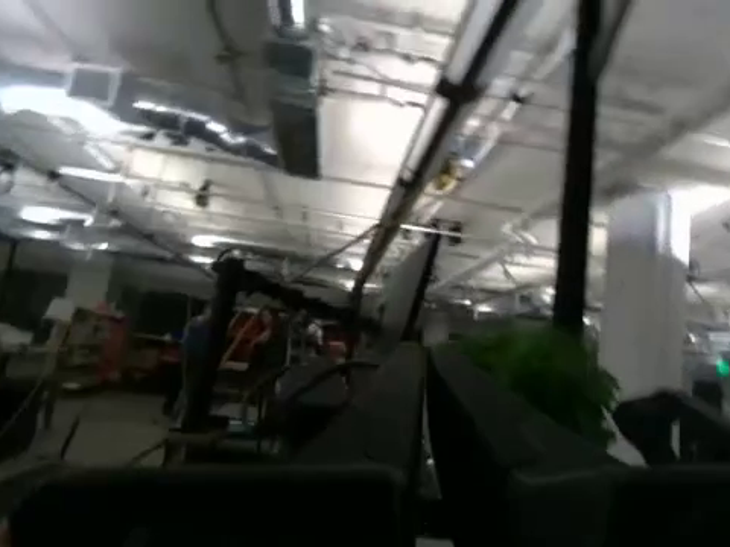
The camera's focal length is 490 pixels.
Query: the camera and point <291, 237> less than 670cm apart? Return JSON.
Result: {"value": true}
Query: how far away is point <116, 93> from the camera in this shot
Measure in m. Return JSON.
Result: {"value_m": 2.779}
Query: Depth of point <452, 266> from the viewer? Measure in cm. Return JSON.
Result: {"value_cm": 453.5}
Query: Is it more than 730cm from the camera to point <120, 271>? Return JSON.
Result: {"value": false}
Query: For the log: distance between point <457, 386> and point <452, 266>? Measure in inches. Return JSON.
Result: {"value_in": 178.2}
